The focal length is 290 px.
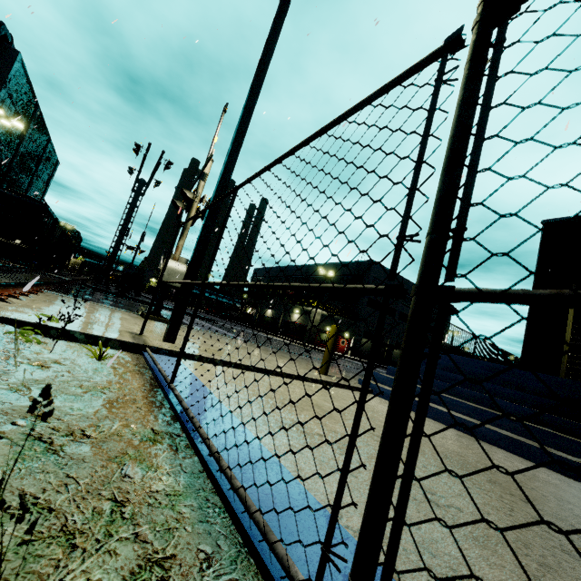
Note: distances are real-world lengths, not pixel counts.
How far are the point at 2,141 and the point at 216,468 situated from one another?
35.6 m

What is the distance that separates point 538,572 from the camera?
1486 mm

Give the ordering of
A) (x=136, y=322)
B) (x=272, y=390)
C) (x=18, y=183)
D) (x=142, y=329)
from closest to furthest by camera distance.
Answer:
1. (x=272, y=390)
2. (x=142, y=329)
3. (x=136, y=322)
4. (x=18, y=183)

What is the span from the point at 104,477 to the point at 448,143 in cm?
196

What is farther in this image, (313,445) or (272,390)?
(313,445)

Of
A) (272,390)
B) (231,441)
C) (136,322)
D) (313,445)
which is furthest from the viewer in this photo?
(136,322)

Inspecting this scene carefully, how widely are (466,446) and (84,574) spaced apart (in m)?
4.58

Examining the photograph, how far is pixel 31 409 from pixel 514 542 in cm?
251

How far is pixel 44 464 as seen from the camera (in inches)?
50.9

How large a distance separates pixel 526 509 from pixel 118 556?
2.91 m

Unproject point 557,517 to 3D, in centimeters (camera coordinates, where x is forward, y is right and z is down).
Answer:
(232, 214, 182)

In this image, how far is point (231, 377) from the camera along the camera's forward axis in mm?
4074

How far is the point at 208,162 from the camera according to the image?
27.6 ft

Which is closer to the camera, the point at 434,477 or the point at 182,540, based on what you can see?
the point at 182,540

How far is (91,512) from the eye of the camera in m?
1.10

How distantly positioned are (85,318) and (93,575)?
499cm

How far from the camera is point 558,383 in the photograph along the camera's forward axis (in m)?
6.11

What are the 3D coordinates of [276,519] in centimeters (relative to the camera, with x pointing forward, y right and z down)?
(130, -6, 103)

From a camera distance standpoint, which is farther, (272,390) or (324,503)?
(324,503)

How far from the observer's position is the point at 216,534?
3.86 feet

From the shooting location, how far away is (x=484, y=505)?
2148 mm

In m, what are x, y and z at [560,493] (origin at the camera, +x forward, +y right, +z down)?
(3.05, 2.83, 2.13)

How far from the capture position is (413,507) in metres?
1.79
